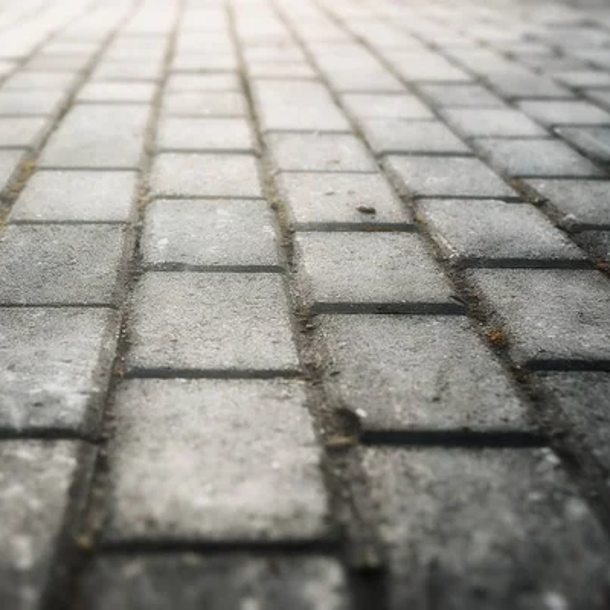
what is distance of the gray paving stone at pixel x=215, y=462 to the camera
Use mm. approx. 400 millimetres
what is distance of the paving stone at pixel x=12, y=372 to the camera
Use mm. approx. 454 millimetres
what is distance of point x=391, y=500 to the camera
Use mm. approx. 382 millimetres
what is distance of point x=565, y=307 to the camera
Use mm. approx. 519 millimetres
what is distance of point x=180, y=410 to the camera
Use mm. approx. 430 millimetres
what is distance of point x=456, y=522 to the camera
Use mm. approx. 371 millimetres
